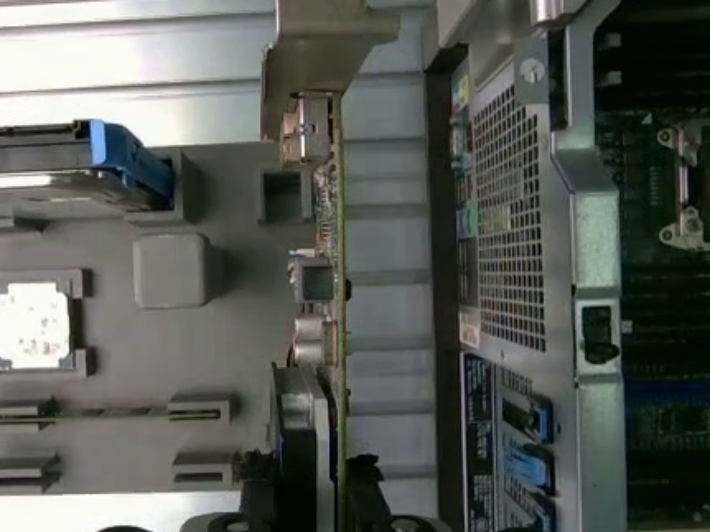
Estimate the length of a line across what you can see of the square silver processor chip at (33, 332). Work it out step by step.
Real size ≈ 5.1 cm
Edge pixels: (33, 282), (33, 369)
Apparent size = 369 − 282 = 87 px
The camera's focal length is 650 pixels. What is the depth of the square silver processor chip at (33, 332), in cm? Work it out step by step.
Distance from the camera = focal length × real size / apparent size = 650 × 5.1 / 87 = 38.1 cm
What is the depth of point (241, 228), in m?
0.39
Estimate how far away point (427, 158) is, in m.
0.38
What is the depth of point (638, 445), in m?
0.37
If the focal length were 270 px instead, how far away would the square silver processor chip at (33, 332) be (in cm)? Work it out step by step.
Distance from the camera = focal length × real size / apparent size = 270 × 5.1 / 87 = 15.8 cm
